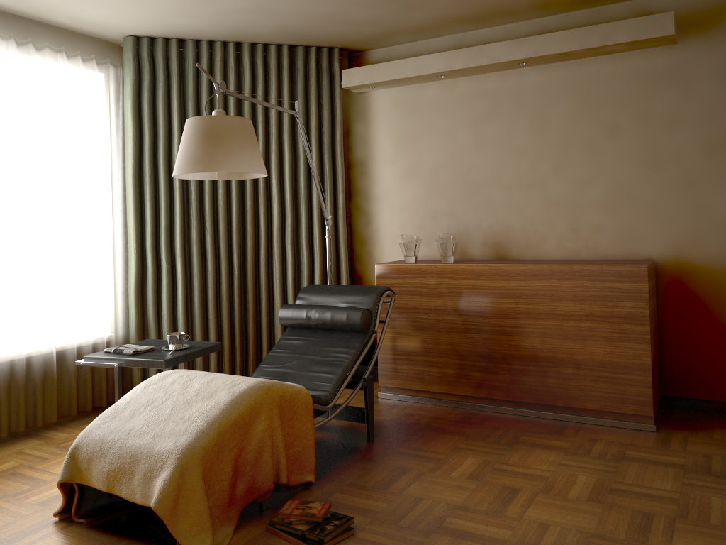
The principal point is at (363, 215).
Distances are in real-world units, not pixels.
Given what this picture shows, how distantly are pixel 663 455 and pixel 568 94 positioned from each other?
217 centimetres

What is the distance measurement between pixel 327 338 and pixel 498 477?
1.17 metres

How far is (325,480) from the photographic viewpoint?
112 inches

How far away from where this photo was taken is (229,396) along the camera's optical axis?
2.50 m

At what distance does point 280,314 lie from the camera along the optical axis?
364 centimetres

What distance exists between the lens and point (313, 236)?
4.53 meters

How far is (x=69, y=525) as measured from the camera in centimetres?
248

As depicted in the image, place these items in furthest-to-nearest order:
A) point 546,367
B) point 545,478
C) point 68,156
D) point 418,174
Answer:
point 418,174
point 68,156
point 546,367
point 545,478

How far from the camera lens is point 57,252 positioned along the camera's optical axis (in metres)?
3.84

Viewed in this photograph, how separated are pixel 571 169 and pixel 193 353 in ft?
8.34

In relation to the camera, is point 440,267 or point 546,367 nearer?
point 546,367

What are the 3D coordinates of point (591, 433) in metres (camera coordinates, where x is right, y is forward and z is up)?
(1.23, 3.37, -1.17)

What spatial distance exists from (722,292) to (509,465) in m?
1.67

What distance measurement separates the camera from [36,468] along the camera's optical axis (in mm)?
3099

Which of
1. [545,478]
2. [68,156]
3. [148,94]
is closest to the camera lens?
[545,478]

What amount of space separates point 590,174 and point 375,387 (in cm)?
207

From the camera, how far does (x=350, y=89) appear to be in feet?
15.2

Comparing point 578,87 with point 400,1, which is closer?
point 400,1

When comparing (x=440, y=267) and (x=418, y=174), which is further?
(x=418, y=174)

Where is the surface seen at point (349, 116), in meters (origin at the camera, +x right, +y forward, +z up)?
(-0.10, 4.81, 0.76)

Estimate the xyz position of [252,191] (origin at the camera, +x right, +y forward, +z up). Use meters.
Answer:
(-0.78, 4.44, 0.18)

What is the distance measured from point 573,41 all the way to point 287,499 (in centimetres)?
296

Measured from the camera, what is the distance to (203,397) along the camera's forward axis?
254 centimetres
